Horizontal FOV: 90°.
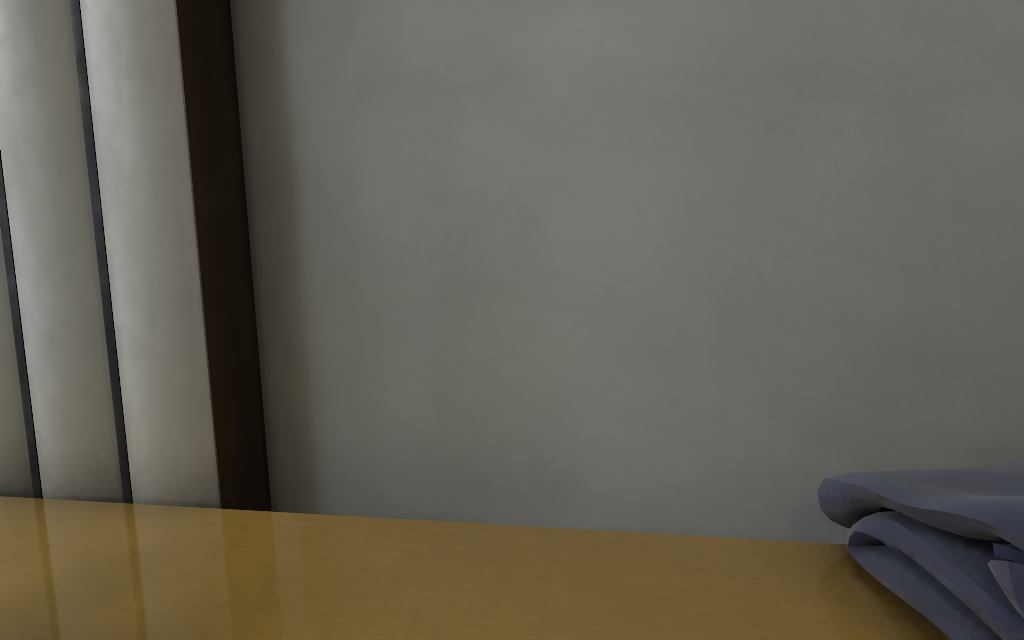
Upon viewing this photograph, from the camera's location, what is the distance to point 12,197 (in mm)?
357

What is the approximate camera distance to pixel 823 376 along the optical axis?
326mm

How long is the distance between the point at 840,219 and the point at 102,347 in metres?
0.504

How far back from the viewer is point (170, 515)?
0.333 metres

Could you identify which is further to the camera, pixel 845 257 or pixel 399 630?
pixel 845 257

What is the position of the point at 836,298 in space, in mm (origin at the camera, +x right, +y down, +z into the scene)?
(204, -14, 320)

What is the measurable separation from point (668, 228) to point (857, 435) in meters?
0.178

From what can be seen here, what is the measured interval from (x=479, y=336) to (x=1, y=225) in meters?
0.357

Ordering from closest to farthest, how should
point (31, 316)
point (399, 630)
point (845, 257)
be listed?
point (399, 630)
point (845, 257)
point (31, 316)

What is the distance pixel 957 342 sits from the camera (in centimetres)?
31.0

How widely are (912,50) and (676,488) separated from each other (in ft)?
0.999

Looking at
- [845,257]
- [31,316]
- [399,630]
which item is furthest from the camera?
[31,316]

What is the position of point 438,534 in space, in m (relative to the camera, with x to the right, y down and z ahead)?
(-0.043, 0.124, 0.295)

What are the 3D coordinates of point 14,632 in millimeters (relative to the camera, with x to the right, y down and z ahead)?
(-219, 137, 224)

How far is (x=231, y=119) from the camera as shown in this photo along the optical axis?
14.79 inches

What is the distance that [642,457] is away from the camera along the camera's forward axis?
0.352 m

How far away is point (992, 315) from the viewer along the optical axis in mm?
305

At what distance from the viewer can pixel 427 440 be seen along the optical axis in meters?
0.380

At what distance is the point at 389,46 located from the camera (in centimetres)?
35.8

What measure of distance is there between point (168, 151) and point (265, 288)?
11.0 centimetres

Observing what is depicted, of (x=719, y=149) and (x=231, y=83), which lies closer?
(x=719, y=149)

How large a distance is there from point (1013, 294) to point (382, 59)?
428 mm

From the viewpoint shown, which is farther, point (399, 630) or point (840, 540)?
point (840, 540)
